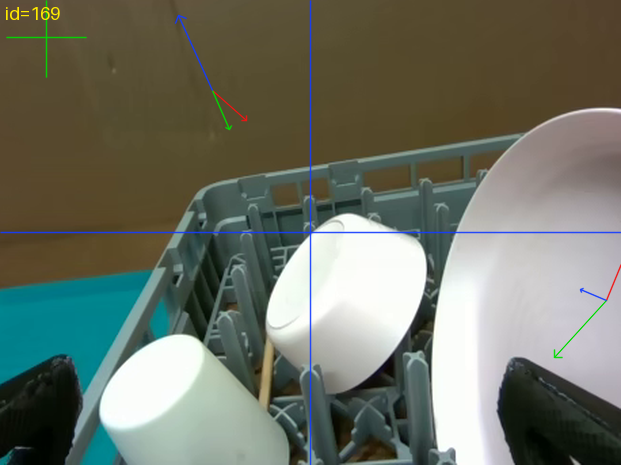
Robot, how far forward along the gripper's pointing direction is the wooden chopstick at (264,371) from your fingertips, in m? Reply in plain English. Around 0.162m to go.
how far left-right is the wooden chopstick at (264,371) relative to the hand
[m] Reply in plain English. Probably 0.017m left.
